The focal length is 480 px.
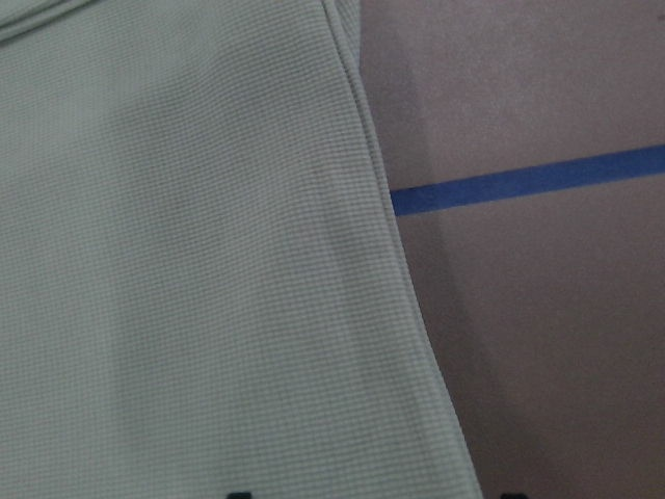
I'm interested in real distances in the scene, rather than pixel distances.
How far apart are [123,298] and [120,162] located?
55 mm

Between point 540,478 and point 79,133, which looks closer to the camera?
point 540,478

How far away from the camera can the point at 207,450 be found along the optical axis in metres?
0.167

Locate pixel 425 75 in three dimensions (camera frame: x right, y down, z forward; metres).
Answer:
(0.036, -0.067, 0.186)

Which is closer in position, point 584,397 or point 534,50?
point 584,397

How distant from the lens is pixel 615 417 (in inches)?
6.19

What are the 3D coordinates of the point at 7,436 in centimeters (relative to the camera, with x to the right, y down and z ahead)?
(-12.6, 7.3, 18.5)

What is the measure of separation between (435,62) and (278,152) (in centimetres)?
7.1

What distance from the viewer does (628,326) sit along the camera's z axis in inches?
6.32

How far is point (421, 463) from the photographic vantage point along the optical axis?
0.488ft

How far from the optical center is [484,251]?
0.173m

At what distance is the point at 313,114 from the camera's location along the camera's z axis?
17.5cm

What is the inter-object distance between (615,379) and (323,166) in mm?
121

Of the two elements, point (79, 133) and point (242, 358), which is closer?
point (242, 358)

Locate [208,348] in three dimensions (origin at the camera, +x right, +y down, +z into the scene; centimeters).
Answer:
(-4.5, 3.6, 17.4)

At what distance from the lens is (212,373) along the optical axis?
0.171m

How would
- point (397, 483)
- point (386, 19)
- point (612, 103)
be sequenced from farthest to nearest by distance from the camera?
1. point (386, 19)
2. point (612, 103)
3. point (397, 483)

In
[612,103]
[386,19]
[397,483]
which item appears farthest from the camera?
[386,19]

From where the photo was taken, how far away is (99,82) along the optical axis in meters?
0.204

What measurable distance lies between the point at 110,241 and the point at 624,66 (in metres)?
0.204

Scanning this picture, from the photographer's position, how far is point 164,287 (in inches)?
7.16

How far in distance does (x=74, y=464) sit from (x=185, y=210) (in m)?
0.103

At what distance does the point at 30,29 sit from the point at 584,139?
243mm
